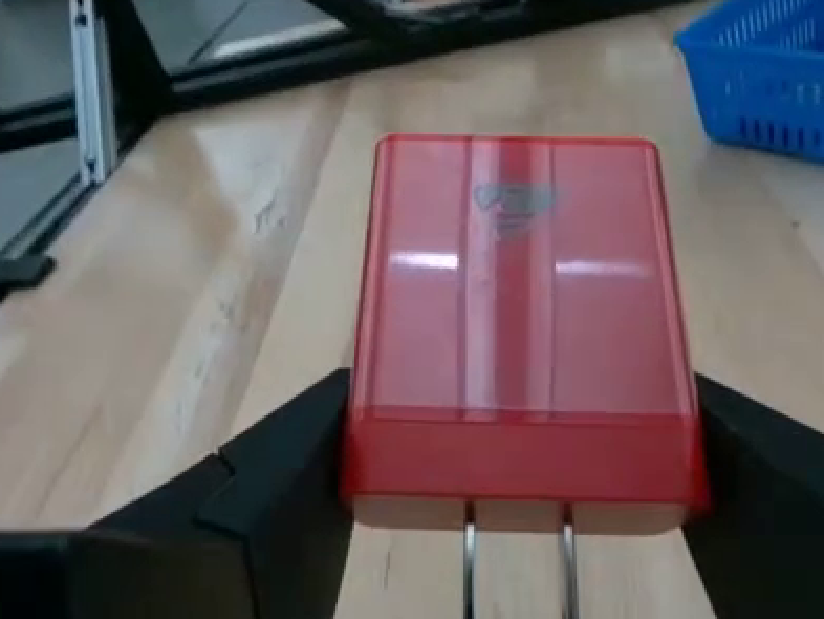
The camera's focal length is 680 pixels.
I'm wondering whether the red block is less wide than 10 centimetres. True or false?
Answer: True
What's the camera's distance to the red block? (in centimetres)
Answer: Approx. 8.3 centimetres
